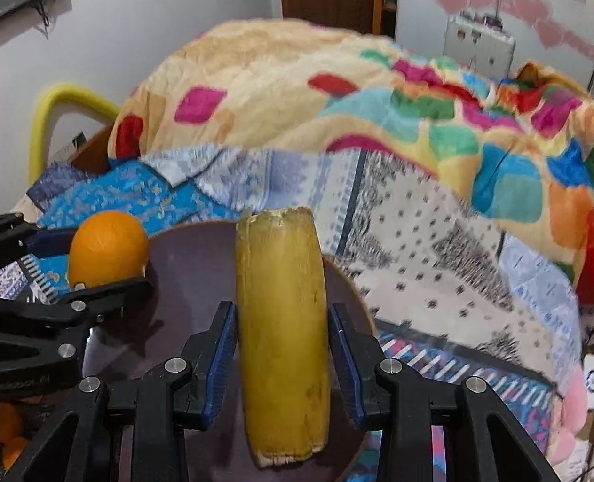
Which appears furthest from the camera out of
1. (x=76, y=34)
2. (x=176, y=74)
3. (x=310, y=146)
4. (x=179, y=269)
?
(x=76, y=34)

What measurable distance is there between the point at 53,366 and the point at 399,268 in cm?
23.9

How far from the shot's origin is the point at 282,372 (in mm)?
103

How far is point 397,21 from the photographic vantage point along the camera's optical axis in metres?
1.32

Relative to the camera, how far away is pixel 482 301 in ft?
0.54

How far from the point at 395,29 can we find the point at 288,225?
1.94 m

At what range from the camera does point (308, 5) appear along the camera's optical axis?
6.141 feet

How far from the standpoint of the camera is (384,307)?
17.3 centimetres

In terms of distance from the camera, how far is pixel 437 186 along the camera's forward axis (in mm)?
302

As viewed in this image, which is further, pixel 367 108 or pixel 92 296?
pixel 367 108

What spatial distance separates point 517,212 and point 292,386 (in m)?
0.37

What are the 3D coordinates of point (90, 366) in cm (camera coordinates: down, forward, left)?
(8.1, 13.7, 13.0)

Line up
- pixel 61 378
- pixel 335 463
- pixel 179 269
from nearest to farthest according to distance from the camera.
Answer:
pixel 61 378 → pixel 335 463 → pixel 179 269

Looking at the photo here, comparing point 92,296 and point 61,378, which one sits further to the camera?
point 92,296

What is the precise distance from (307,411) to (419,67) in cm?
83.3

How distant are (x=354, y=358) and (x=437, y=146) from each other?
1.204ft

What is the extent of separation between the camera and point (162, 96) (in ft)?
1.67

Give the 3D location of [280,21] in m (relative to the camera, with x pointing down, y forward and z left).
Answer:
(-0.650, 0.681, 0.038)

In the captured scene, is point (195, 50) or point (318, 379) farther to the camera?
point (195, 50)

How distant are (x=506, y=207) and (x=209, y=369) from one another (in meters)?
0.40

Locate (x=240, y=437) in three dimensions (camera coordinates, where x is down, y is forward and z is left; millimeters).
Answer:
(100, 122, 28)

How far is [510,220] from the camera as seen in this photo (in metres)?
0.30

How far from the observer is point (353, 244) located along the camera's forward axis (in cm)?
26.6
